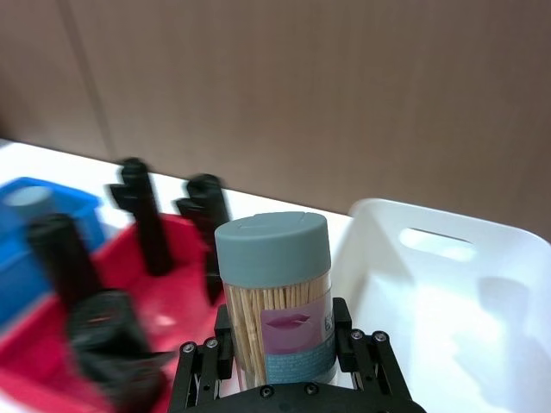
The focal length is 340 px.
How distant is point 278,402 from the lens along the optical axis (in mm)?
106

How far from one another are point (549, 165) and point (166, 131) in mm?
573

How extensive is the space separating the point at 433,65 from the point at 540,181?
0.653ft

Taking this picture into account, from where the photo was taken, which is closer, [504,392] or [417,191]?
[504,392]

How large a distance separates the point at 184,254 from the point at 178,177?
0.800 feet

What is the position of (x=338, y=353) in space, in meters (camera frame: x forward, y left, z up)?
(0.139, -0.026, -0.061)

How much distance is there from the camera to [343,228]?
1.773ft

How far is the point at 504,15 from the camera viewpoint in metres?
0.347

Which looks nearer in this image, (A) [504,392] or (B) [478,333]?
(A) [504,392]

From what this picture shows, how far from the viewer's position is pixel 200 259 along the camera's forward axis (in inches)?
18.37

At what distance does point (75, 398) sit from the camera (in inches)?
12.99

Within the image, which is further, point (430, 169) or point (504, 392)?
point (430, 169)

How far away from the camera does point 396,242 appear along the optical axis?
0.413 m

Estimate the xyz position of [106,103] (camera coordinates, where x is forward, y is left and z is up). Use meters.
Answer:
(0.631, 0.317, 0.193)

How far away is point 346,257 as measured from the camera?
1.244 feet

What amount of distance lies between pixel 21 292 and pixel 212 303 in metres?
0.234

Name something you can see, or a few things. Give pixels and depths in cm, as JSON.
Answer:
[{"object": "white box", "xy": [431, 284], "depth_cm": 42.0}]

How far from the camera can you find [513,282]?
36.2 cm
